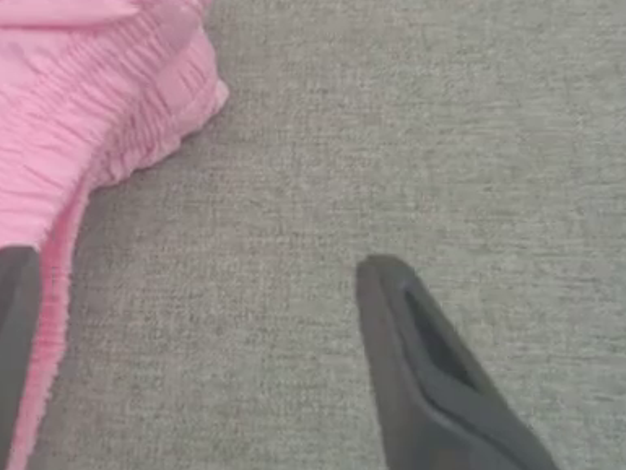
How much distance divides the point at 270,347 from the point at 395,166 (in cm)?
5.5

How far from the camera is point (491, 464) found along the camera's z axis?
82 mm

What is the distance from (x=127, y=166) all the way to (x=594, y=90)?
11.6 cm

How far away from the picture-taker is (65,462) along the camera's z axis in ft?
0.519

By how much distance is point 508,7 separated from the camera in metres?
0.228

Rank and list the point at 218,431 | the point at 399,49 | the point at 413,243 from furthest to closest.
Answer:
the point at 399,49 → the point at 413,243 → the point at 218,431

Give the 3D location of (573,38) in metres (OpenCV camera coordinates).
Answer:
(0.066, -0.051, 0.220)

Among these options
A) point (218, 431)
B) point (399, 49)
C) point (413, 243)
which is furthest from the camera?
point (399, 49)

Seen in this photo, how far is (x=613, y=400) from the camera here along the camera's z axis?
0.542 feet

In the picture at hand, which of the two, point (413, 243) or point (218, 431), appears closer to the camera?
point (218, 431)

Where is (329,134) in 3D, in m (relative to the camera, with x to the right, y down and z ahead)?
(0.003, -0.025, 0.203)

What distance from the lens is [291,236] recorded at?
0.186 m

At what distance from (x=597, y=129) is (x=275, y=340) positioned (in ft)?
0.305

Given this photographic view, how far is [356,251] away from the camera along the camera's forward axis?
0.601ft

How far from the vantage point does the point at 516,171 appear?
196 millimetres

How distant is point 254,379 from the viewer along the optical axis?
6.59 inches

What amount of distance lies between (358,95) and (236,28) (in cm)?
4.3

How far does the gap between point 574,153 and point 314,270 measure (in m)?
0.067

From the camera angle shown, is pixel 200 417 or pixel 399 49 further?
pixel 399 49

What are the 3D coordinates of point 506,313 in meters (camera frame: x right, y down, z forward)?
(0.038, 0.016, 0.175)

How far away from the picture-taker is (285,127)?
0.205m

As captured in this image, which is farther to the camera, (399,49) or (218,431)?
(399,49)

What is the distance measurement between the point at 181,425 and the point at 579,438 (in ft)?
0.246
